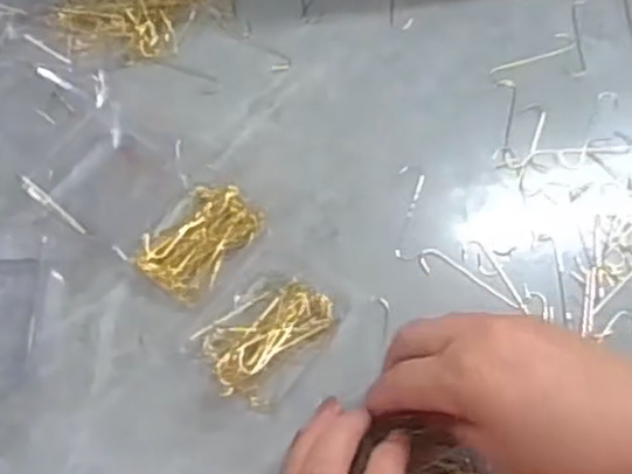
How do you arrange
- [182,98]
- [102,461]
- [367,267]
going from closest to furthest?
[102,461]
[367,267]
[182,98]

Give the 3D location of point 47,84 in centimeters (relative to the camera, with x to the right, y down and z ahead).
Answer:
(-16.9, -9.6, 49.7)

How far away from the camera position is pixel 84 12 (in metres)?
0.516

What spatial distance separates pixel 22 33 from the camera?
506 mm

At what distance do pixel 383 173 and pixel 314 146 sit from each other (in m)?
0.045

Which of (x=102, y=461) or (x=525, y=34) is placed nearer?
(x=102, y=461)

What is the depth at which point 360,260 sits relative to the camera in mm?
444

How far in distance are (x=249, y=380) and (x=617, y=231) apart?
22.6cm

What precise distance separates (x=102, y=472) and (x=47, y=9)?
30.0cm

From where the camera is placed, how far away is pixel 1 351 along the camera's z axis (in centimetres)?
42.0

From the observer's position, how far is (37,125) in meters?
0.485

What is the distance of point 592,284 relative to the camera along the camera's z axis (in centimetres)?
44.0

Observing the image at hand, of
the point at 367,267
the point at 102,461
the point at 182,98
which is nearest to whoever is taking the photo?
the point at 102,461

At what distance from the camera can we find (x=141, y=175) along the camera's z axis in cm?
46.7

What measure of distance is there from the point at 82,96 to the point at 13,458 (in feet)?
0.728

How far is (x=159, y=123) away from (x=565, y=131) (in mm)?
248

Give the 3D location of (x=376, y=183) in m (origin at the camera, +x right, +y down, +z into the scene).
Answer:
(0.035, -0.031, 0.467)

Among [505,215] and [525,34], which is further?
[525,34]

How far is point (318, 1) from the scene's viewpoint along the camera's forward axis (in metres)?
0.536

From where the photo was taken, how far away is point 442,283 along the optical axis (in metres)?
0.438

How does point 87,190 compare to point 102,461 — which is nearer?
point 102,461

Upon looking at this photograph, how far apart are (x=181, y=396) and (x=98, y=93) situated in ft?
0.667

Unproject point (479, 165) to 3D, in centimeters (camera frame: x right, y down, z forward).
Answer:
(9.7, -4.3, 47.7)
